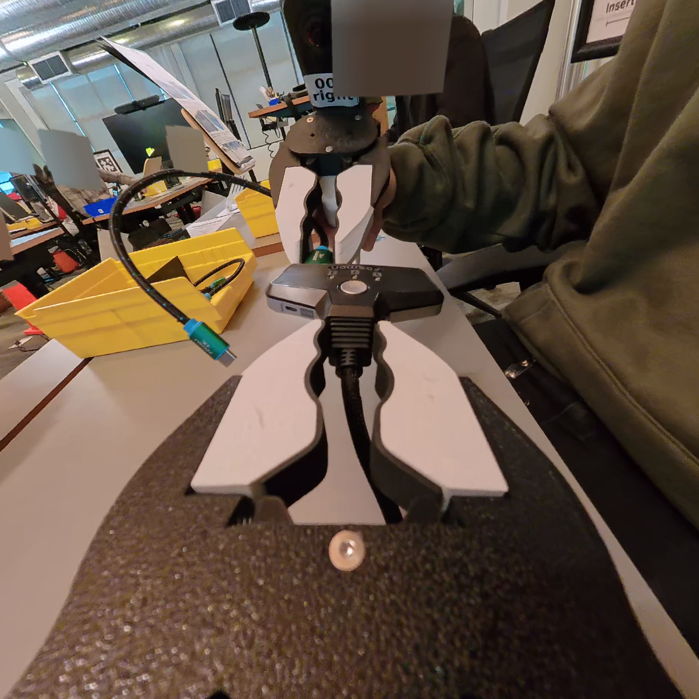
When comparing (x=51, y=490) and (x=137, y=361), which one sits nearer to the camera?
(x=51, y=490)

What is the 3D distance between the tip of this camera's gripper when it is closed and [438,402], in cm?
7.0

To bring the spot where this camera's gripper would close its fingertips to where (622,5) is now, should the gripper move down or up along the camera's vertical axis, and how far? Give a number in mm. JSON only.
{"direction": "up", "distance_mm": 538}

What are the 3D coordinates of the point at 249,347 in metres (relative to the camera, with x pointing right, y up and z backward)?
(-0.140, 0.002, -0.410)

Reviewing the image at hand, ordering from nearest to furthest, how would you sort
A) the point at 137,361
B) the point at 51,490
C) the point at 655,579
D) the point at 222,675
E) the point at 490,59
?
the point at 222,675 → the point at 655,579 → the point at 51,490 → the point at 137,361 → the point at 490,59

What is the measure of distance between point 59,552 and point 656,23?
1.986 feet

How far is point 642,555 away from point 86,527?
1.342 feet

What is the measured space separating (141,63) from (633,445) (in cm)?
148.5

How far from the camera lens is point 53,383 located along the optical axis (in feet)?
1.49

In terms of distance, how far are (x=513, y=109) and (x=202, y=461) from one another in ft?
4.32

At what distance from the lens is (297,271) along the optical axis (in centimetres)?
17.4

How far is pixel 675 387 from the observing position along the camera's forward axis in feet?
0.58

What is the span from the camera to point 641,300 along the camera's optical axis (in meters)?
0.22

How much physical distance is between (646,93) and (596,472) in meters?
0.27

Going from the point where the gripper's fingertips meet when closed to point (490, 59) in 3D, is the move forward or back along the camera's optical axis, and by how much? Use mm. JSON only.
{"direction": "forward", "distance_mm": 926}

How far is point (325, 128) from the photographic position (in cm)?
23.6

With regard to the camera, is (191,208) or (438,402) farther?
(191,208)

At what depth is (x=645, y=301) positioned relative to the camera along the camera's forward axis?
21.7 cm

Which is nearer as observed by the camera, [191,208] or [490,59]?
[490,59]

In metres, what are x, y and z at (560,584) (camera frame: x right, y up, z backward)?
(0.035, -0.039, -0.049)

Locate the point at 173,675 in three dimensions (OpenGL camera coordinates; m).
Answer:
(-0.022, -0.041, -0.037)

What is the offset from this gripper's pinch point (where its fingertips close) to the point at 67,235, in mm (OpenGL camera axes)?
(-3421, 1377, -3411)

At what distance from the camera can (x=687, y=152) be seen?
7.13 inches

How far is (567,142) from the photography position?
301 millimetres

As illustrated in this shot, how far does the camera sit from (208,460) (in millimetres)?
68

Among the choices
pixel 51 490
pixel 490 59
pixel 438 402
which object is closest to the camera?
pixel 438 402

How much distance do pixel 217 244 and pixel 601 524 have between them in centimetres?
64.6
